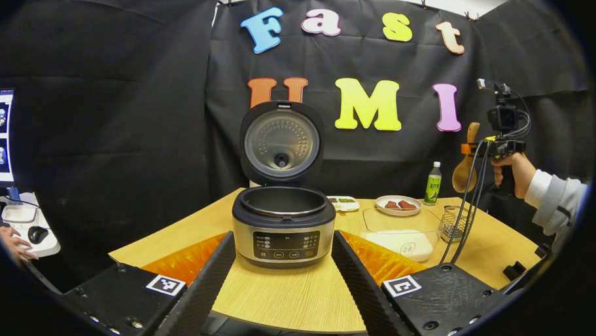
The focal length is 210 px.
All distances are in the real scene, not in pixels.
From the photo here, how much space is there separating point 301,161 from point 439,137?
0.872 meters

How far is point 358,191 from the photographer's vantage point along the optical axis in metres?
1.061

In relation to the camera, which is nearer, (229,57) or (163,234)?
(163,234)

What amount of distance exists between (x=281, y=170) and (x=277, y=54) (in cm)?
86.2

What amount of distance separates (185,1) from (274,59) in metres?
0.729

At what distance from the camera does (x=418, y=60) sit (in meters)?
0.912

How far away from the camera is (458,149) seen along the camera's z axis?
3.051 ft

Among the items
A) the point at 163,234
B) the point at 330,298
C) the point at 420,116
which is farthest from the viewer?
the point at 420,116

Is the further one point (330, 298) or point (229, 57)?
point (229, 57)

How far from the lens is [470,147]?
0.365m

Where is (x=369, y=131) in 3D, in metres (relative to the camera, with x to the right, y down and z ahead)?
(0.371, -0.204, 1.020)

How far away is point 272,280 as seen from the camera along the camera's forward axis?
37.0 centimetres

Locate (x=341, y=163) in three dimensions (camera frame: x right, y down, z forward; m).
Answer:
(0.222, -0.024, 1.055)

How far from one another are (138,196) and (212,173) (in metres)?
0.478

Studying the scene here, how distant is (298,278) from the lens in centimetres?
37.8

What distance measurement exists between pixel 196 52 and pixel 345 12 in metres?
0.945

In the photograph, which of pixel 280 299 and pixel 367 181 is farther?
pixel 367 181

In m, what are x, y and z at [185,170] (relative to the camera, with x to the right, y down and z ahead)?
(-0.586, 0.031, 0.981)

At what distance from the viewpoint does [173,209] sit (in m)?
0.926

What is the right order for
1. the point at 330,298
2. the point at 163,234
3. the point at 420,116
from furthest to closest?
the point at 420,116, the point at 163,234, the point at 330,298

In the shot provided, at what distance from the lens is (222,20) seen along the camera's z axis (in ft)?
3.159

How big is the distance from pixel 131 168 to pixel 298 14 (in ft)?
4.373

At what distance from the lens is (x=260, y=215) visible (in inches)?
15.56
